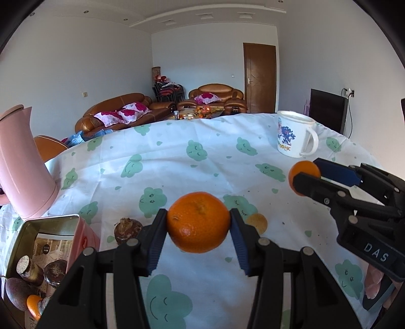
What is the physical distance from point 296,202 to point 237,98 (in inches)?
145.34

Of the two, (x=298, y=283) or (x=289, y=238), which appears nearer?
(x=298, y=283)

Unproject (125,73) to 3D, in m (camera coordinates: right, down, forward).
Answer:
(-1.676, -2.322, 2.740)

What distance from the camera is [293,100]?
2.643 metres

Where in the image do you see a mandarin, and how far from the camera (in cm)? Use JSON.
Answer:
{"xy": [198, 221], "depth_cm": 9.5}

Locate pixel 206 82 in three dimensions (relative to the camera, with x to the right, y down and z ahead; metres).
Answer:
(0.224, -2.465, 3.675)

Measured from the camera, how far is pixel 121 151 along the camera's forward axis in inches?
12.77

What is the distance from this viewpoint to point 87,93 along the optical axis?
6.429ft

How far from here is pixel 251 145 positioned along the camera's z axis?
1.220 ft

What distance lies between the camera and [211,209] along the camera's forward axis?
0.102 meters

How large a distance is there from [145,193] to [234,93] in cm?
378.7

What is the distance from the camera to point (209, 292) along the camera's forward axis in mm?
115

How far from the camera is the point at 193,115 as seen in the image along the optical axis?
1.933m

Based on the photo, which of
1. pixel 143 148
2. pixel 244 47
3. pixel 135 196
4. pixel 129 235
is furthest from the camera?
pixel 244 47

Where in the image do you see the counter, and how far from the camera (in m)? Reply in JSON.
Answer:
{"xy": [202, 157], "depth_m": 0.335}

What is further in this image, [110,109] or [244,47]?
[244,47]

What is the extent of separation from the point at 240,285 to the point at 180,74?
4614mm

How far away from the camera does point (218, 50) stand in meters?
3.121

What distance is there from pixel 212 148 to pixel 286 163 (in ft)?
0.573
